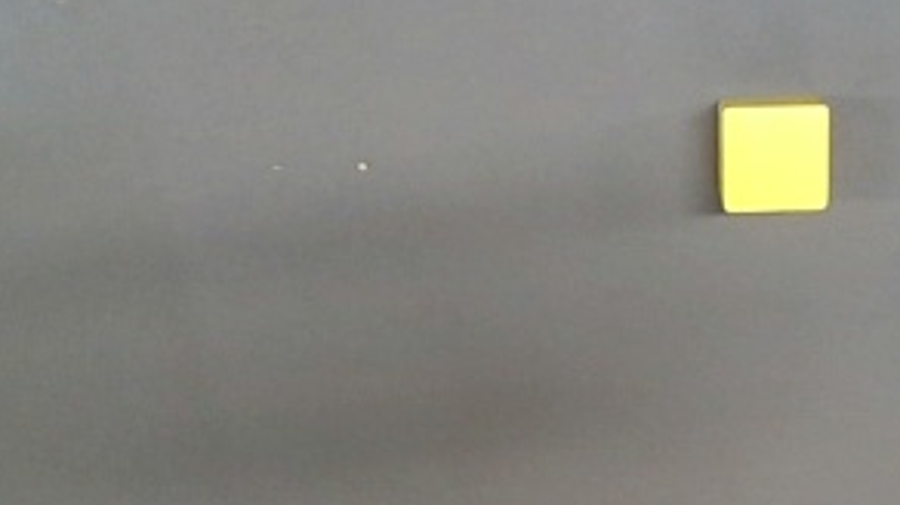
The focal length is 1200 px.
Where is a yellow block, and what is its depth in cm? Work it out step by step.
Position in the image: (769, 143)
Opposite edges: (773, 100), (773, 210)
Size in the image = 210 - 100 = 110 px
True size ≈ 5.2 cm
Depth = focal length · true size / size in the image = 1200 · 5.2 / 110 = 56.7 cm
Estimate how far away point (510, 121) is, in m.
0.603
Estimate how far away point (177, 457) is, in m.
0.664
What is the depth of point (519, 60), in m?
0.594
